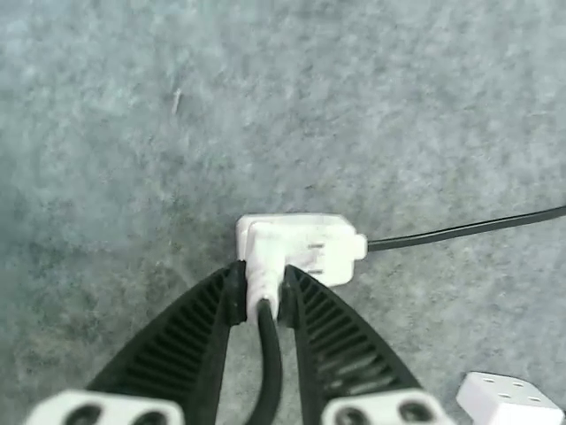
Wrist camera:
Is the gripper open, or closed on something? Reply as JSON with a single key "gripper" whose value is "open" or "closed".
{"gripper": "closed"}
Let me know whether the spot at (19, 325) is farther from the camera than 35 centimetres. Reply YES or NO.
NO
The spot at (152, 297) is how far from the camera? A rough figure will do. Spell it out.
eighteen centimetres
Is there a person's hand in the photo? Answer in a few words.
No, there is no hand.
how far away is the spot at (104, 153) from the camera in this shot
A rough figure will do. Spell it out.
sixteen centimetres
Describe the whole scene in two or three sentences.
A gripper with black ribbed fingers is seen from above, over a mottled grey surface, with a white connector-like piece on a black cable between its fingertips. Just beyond the fingertips is another white piece, with a black cable running from it to the right edge. Part of a white block with small dark holes shows at the lower right.
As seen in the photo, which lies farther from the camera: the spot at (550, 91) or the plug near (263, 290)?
the spot at (550, 91)
